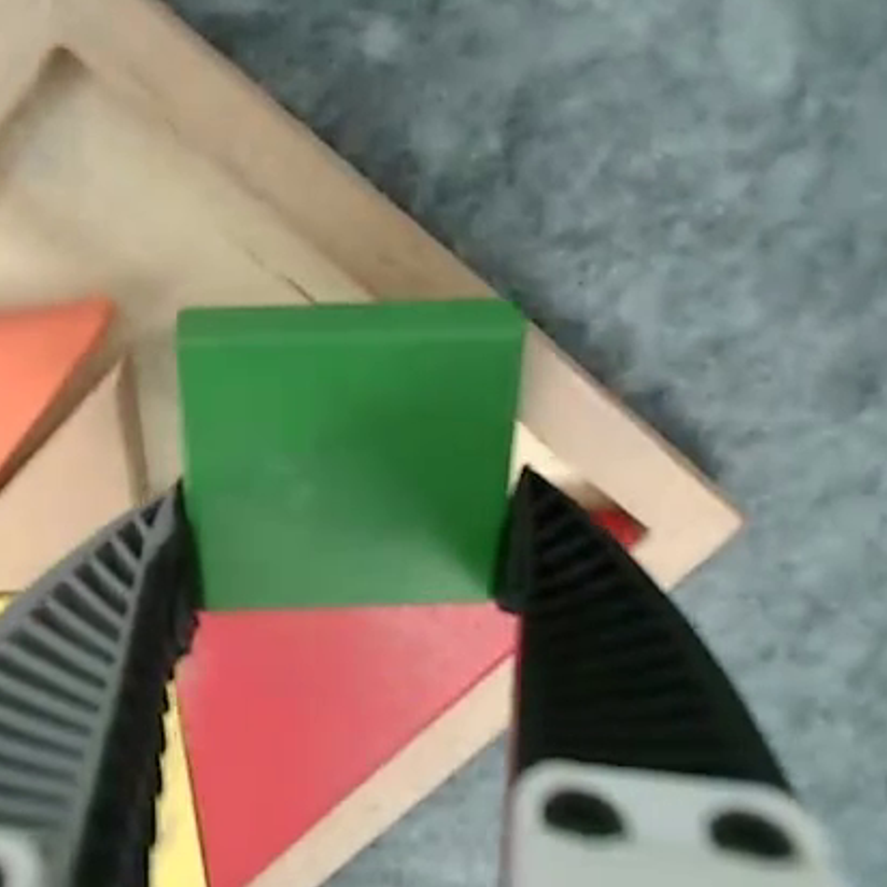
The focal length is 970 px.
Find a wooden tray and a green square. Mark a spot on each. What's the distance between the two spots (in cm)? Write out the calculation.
Wooden tray: pixel (72, 149), depth: about 12.3 cm
Green square: pixel (349, 429), depth: about 10.8 cm
Gap across the image: about 4.9 cm
Depth gap = 12.3 - 10.8 = 1.5 cm
Straight-line distance = sqrt(gap across the image^2 + depth gap^2) = sqrt(4.9^2 + 1.5^2) = 5.1 cm
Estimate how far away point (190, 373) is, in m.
0.105
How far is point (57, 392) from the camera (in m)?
0.128
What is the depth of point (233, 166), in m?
0.117
